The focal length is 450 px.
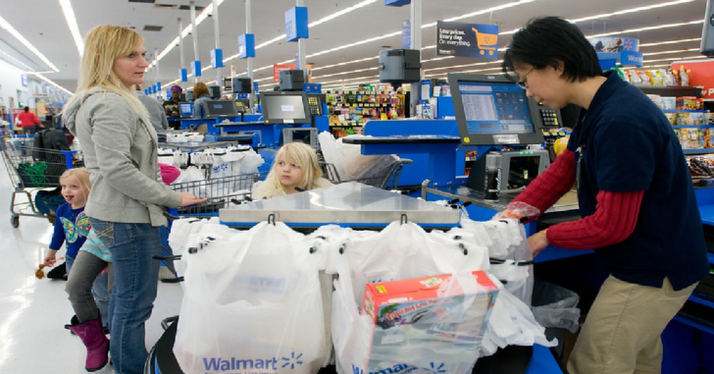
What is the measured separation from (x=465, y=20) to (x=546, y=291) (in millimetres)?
12626

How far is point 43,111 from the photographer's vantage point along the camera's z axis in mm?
22172

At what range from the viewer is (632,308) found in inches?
53.5

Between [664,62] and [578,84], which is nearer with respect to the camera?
[578,84]

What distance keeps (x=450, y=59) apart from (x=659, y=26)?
328 inches

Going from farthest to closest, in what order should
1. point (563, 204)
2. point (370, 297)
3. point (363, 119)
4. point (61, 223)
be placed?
point (363, 119) > point (61, 223) > point (563, 204) > point (370, 297)

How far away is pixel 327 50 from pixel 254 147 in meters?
14.9

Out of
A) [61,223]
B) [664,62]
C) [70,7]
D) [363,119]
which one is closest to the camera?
[61,223]

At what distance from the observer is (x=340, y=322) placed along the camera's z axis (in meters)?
1.02

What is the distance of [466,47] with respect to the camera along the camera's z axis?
33.3 ft

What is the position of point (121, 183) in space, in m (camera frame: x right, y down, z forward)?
(-0.91, -0.02, 1.73)

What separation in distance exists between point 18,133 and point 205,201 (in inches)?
683

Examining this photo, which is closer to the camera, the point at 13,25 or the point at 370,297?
the point at 370,297

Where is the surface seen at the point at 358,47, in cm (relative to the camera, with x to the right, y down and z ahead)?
(6, -566, 1816)

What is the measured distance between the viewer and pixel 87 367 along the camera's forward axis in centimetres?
238

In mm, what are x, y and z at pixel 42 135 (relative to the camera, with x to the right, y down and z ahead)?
(-4049, -657, 5750)

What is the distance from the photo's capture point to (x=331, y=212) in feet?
3.79

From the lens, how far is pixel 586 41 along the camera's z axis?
1317mm

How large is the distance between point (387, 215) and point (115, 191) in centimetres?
123

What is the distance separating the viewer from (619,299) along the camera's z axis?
1.37 meters

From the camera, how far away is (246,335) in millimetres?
1000

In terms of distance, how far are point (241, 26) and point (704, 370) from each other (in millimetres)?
14970
